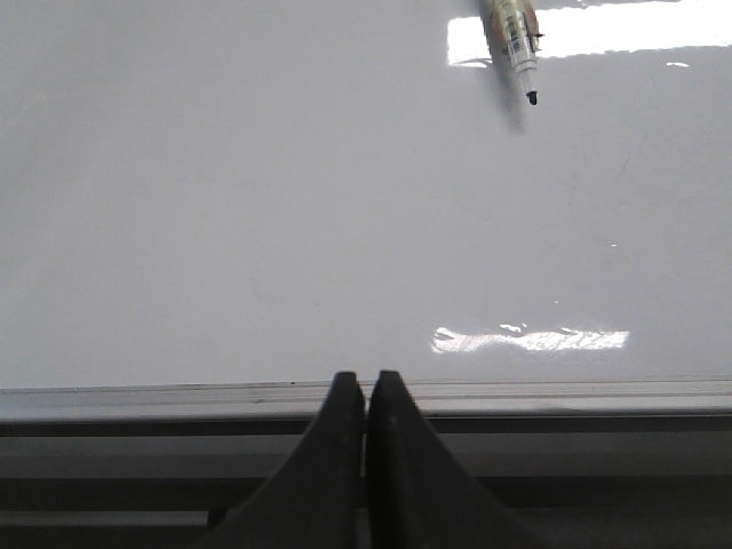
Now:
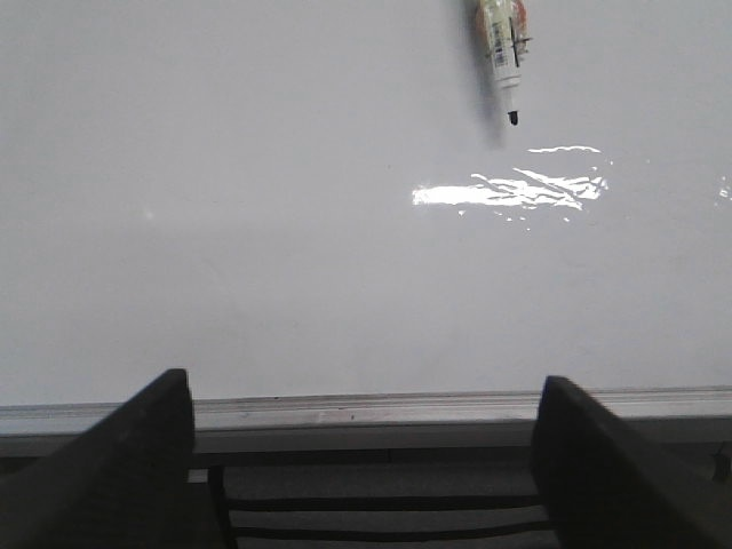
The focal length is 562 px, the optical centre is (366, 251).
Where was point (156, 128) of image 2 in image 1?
[195, 118]
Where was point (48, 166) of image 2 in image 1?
[92, 151]
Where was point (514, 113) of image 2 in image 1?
[533, 94]
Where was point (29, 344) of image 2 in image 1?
[43, 322]
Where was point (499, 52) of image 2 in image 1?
[515, 40]
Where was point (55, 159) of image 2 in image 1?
[99, 145]
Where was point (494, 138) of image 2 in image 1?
[514, 125]
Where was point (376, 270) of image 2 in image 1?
[402, 248]
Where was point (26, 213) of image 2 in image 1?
[64, 193]
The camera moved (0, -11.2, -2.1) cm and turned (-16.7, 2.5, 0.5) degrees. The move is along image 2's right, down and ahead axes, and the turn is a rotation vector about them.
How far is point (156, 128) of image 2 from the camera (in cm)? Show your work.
Match in image 1: (195, 118)
Lens distortion: small
Without the rotation = (195, 118) rotated by (16.7, -2.5, -0.5) degrees = (142, -76)
Shift in y = -76 - 128 = -204 px
Pixels from centre = -76 - 251 = -327 px
Depth = (focal length × move down - pixels from centre × move ahead) / shift = (562 × (-11.2) - (-327) × (-2.1)) / (-204) = (-6294.4 - 686.7) / (-204) = -6981.1 / (-204) = 34.2 cm
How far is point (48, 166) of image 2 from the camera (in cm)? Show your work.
Match in image 1: (92, 151)
Lens distortion: small
Without the rotation = (92, 151) rotated by (16.7, -2.5, -0.5) degrees = (28, -35)
Shift in y = -35 - 166 = -201 px
Pixels from centre = -35 - 251 = -286 px
Depth = (focal length × move down - pixels from centre × move ahead) / shift = (562 × (-11.2) - (-286) × (-2.1)) / (-201) = (-6294.4 - 600.6) / (-201) = -6895 / (-201) = 34.3 cm
